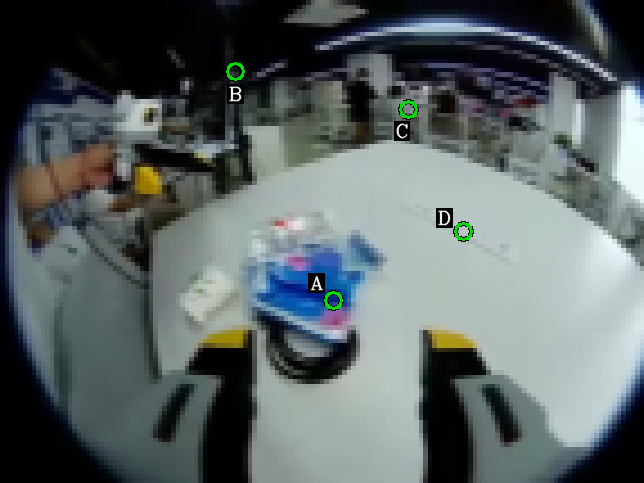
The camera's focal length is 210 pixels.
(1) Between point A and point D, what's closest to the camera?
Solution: point A
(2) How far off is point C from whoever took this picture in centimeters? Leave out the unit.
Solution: 252
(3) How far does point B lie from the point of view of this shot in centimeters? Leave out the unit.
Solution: 44
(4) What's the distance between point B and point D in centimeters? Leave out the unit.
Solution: 73
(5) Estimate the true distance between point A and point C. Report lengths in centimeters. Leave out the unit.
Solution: 312
